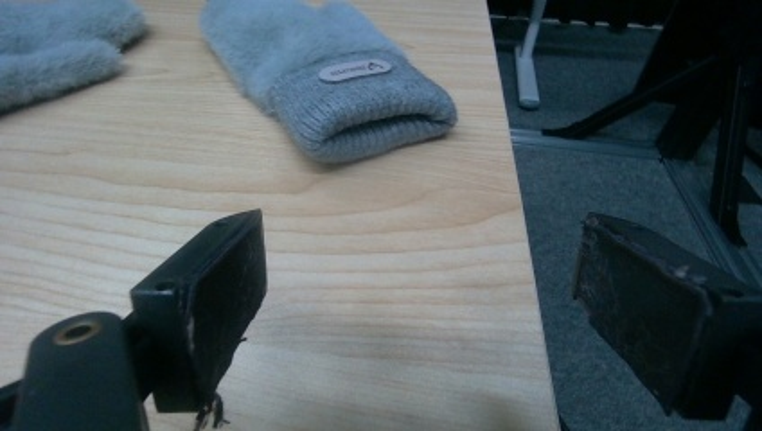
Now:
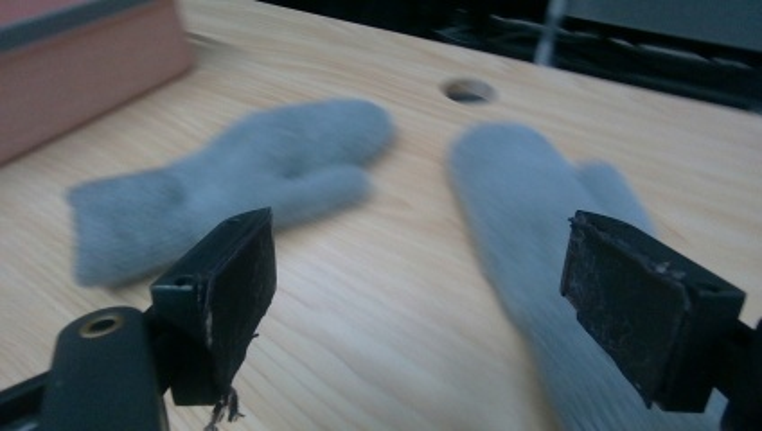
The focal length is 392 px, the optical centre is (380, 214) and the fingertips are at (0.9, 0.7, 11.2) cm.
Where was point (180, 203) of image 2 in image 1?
out of view
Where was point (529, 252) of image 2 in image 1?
[270, 56]
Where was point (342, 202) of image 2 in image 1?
[90, 74]
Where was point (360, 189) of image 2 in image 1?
[108, 59]
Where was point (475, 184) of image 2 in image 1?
[217, 23]
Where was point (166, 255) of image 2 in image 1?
out of view
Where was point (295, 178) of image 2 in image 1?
[20, 54]
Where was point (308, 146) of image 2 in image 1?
[35, 31]
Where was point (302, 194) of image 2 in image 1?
[33, 65]
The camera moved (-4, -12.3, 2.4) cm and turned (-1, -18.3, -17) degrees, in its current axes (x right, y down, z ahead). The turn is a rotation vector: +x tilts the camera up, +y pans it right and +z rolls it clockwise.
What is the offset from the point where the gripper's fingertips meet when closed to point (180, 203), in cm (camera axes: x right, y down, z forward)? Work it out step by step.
Match in image 1: out of view, so can't triangulate
Depth by eye ≈ 23.1 cm
Right of the camera = (x - centre x) · depth / focal length = (180 - 380) · 23.1 / 392 = -11.8 cm
Down from the camera = (y - centre y) · depth / focal length = (203 - 214) · 23.1 / 392 = -0.6 cm
Offset = (right, down, depth) - fingertips = (-11.8, -0.6, 23.1) - (0.9, 0.7, 11.2) = (-12.7, -1.3, 11.9) cm
Is that point where the fingertips would close? no
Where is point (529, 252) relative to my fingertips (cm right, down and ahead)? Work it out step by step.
Match in image 1: (270, 56)
Lens distortion: small
Without the rotation = (270, 56) rotated by (1, 18.3, 17) degrees = (447, 44)
Disparity in y = 44 - 252 = -208 px
Pixels from centre = 44 - 214 = -170 px
Depth = (focal length · move down - pixels from centre · move ahead) / disparity = (392 · (-12.3) - (-170) · 2.4) / (-208) = (-4821.6 - (-408)) / (-208) = -4413.6 / (-208) = 21.2 cm
Right of the camera = (x - centre x) · depth / focal length = (529 - 380) · 21.2 / 392 = 8.1 cm
Down from the camera = (y - centre y) · depth / focal length = (252 - 214) · 21.2 / 392 = 2.1 cm
Offset = (right, down, depth) - fingertips = (8.1, 2.1, 21.2) - (0.9, 0.7, 11.2) = (7.2, 1.4, 10.0) cm
Is that point where the fingertips would close? no
